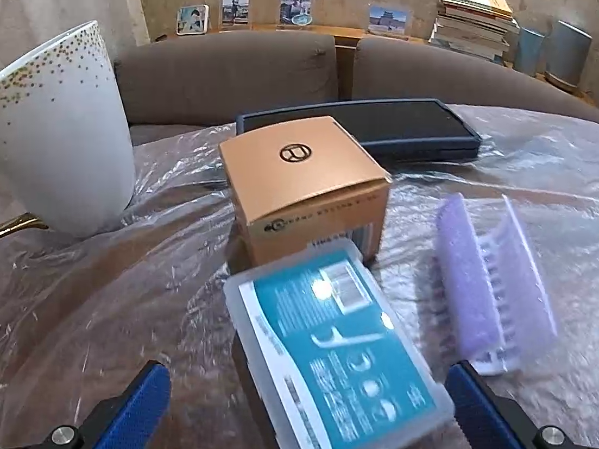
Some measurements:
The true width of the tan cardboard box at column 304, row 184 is 0.059 m.
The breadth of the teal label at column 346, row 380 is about 0.043 m.
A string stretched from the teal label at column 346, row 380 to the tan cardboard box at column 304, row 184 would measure 0.069 m.
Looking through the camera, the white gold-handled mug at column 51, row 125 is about 0.107 m away.
